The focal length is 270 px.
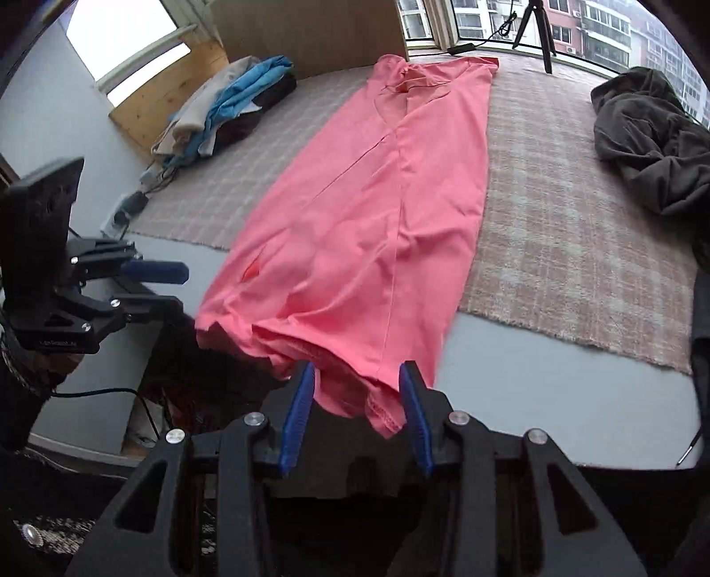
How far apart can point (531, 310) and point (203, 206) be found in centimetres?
37.7

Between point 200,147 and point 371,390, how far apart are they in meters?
0.520

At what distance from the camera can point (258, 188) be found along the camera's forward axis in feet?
0.926

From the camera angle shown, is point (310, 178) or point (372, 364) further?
point (310, 178)

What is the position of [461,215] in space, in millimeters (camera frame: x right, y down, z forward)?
(75, -57, 179)

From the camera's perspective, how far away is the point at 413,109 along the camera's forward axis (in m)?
0.274

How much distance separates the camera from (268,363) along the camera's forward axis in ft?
0.525

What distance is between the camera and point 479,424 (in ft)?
0.230

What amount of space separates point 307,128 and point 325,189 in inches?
6.83

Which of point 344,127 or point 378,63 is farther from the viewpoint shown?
point 378,63

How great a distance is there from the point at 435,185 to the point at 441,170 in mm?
21

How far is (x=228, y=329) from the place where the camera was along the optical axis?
6.73 inches

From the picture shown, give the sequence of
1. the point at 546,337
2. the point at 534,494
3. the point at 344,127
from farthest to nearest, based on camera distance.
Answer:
the point at 344,127, the point at 546,337, the point at 534,494

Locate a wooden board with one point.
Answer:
[310, 31]

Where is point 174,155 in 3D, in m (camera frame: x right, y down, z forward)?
(-0.379, -0.294, 0.422)

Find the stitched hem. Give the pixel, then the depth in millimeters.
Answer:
[381,412], 131 millimeters

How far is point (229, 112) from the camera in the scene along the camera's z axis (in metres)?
0.365

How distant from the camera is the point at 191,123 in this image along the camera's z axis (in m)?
0.343

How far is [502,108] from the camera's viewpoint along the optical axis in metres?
0.247
